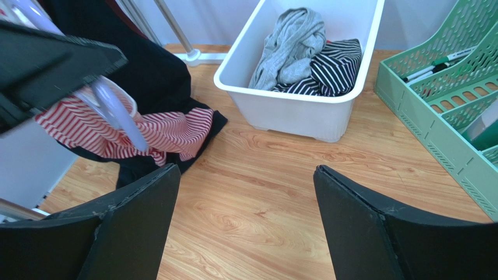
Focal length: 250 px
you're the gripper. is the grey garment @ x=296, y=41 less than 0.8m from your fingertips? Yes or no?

Yes.

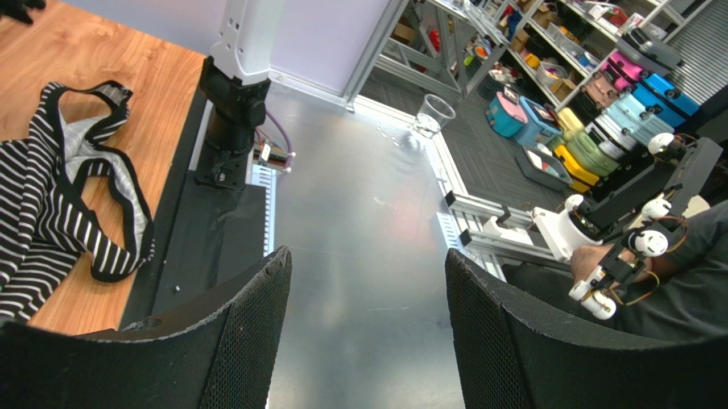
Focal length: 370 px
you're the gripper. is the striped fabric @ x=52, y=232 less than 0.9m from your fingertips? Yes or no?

Yes.

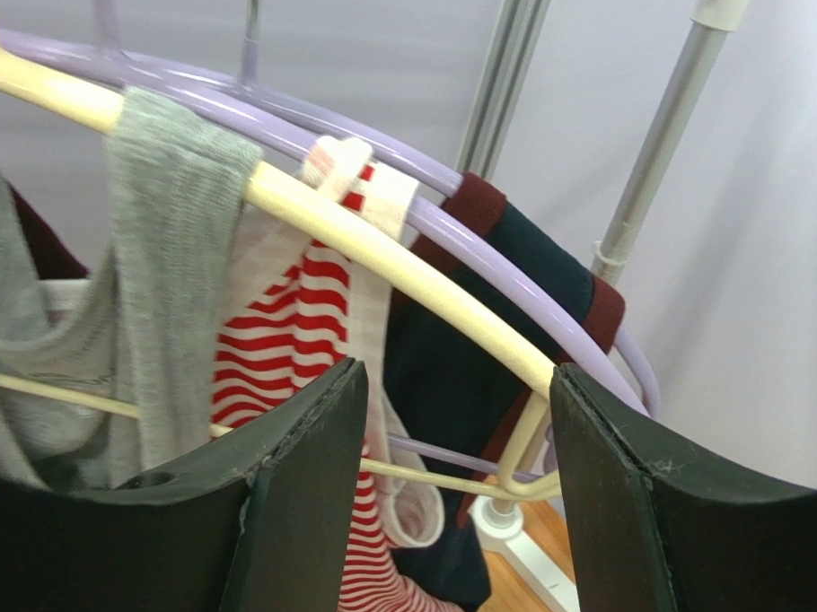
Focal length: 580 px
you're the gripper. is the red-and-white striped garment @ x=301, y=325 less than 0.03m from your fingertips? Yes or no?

No.

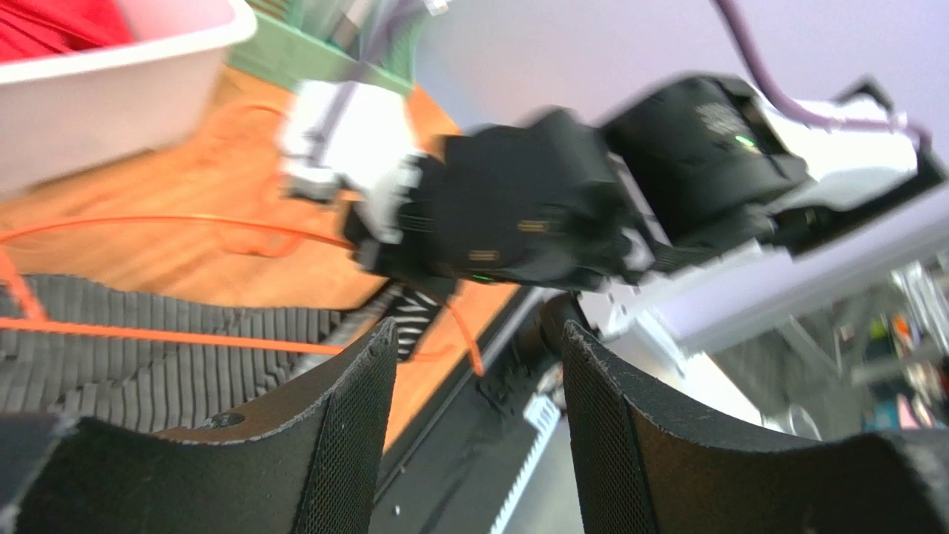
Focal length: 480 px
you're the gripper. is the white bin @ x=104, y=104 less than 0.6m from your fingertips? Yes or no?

Yes.

